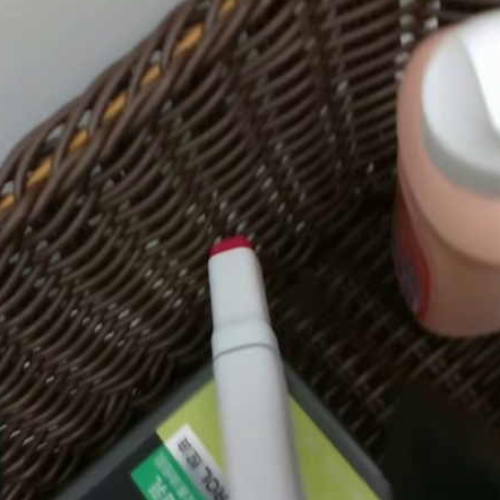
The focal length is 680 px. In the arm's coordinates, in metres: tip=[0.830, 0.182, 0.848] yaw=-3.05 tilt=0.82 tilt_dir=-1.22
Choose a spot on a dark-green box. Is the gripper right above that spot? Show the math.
Dark-green box: at (196, 465)
Where the gripper would land: (220, 426)
Gap right in the image ≈ -0.014 m
Gap up in the image ≈ -0.006 m
Image right, in the arm's axes = (cos(yaw), sin(yaw)) = (cos(-3.05), sin(-3.05)) = (-0.996, -0.091)
Image up, in the arm's axes = (-sin(yaw), cos(yaw)) = (0.091, -0.996)
Move = gap right · image right + gap up · image up = -0.014 · (-0.996, -0.091) + (-0.006) · (0.091, -0.996) = (0.013, 0.007) m
Goal = tip + move = (0.830, 0.182) + (0.013, 0.007) = (0.843, 0.189) m
Length of the move = √(0.013² + 0.007²) = 0.015 m
Lined up (within 0.02 m)? 0.015 < 0.02, so yes
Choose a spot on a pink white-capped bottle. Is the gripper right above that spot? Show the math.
Pink white-capped bottle: at (462, 172)
Where the gripper would land: (220, 426)
Gap right in the image ≈ 0.049 m
Gap up in the image ≈ 0.034 m
Image right, in the arm's axes = (cos(yaw), sin(yaw)) = (cos(-3.05), sin(-3.05)) = (-0.996, -0.091)
Image up, in the arm's axes = (-sin(yaw), cos(yaw)) = (0.091, -0.996)
Move = gap right · image right + gap up · image up = 0.049 · (-0.996, -0.091) + 0.034 · (0.091, -0.996) = (-0.046, -0.038) m
Goal = tip + move = (0.830, 0.182) + (-0.046, -0.038) = (0.784, 0.144) m
Length of the move = √((-0.046)² + (-0.038)²) = 0.060 m
Lined up (within 0.02 m)? 0.060 ≥ 0.02, so no
